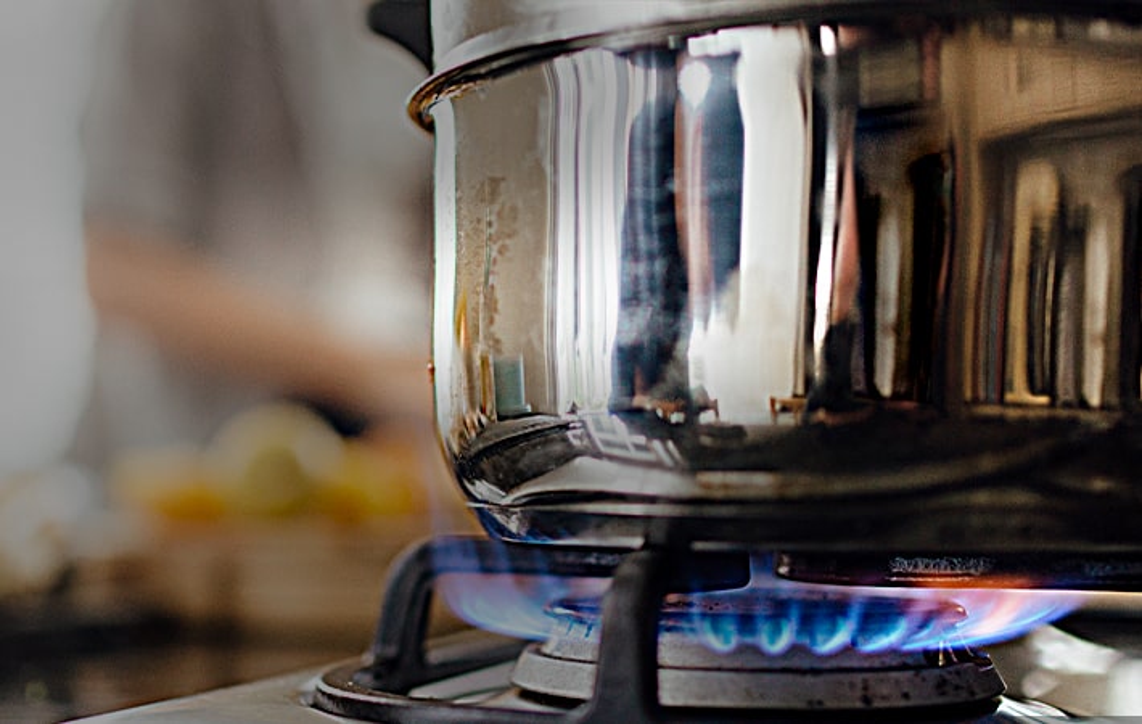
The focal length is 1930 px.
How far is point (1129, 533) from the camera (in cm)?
35.0
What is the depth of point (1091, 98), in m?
0.341
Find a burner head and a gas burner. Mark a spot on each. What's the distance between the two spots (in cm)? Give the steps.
Burner head: pixel (777, 654), depth ≈ 36.2 cm
Gas burner: pixel (660, 650), depth ≈ 36.7 cm
Difference across the image ≈ 2.2 cm
Depth difference = 36.7 − 36.2 = 0.5 cm
Total distance = √(difference across the image² + depth difference²) = √(2.2² + 0.5²) = 2.3 cm
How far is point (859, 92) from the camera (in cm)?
34.2
